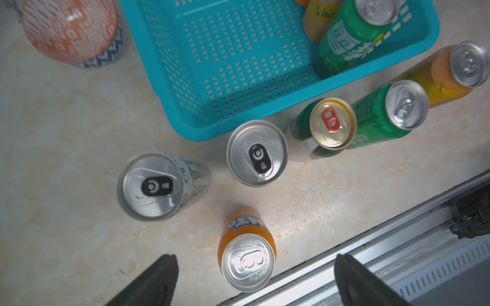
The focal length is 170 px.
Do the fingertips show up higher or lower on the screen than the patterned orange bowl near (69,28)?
lower
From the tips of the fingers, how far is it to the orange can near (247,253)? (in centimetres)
8.2 centimetres
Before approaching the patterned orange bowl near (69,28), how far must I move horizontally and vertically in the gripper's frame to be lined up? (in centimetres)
left by 21.6 centimetres / up by 12.9 centimetres
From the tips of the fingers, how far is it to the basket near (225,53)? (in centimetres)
30.1 centimetres
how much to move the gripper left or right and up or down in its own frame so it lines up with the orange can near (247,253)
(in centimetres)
left by 0.3 centimetres / down by 6.4 centimetres
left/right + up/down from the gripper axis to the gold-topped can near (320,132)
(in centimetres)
right by 7.6 centimetres / up by 3.1 centimetres
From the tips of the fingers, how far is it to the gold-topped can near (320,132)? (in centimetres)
14.4 centimetres
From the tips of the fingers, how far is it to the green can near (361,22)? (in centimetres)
25.7 centimetres
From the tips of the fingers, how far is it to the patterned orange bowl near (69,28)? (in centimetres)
31.4 centimetres
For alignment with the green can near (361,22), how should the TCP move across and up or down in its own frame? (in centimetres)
right by 12.6 centimetres / up by 13.3 centimetres
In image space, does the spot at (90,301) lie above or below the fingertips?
below
